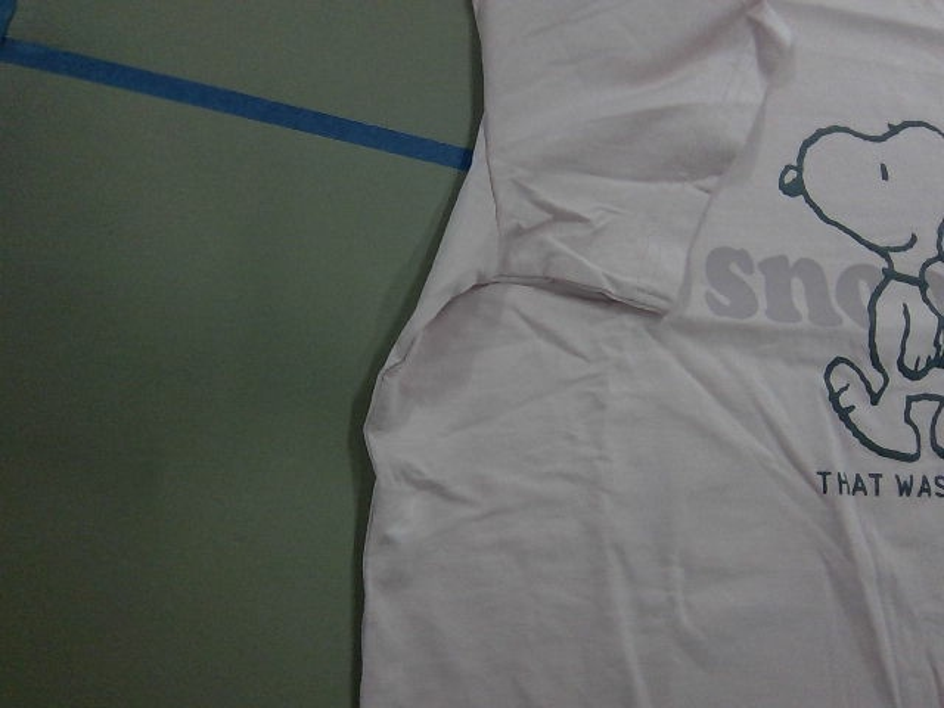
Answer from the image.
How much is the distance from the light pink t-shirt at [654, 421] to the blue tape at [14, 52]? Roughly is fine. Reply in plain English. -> Around 30 centimeters.
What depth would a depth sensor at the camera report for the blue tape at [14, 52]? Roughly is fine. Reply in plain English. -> 26 centimeters, roughly.
